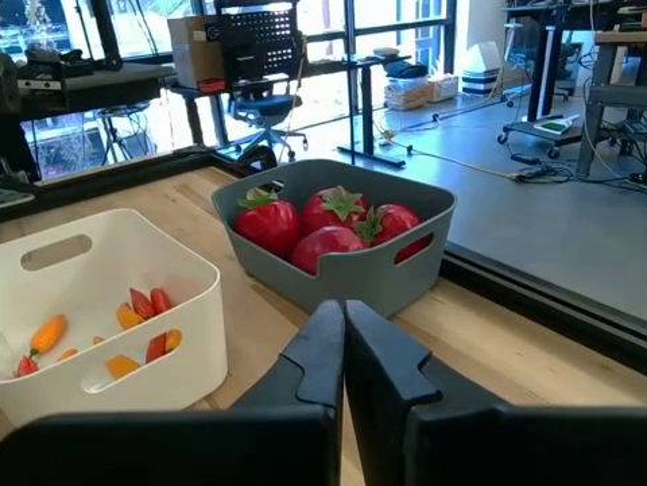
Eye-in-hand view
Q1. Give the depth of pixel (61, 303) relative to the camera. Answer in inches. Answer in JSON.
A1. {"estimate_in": 14.9}

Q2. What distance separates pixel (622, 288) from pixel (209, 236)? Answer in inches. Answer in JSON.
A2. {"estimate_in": 76.4}

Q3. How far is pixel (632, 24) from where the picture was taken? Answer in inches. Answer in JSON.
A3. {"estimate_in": 101.4}

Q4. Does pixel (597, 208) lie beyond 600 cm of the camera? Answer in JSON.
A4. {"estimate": false}

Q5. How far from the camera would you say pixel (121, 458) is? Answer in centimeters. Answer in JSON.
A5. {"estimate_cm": 3.4}

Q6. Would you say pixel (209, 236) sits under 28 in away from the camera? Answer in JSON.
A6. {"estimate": true}

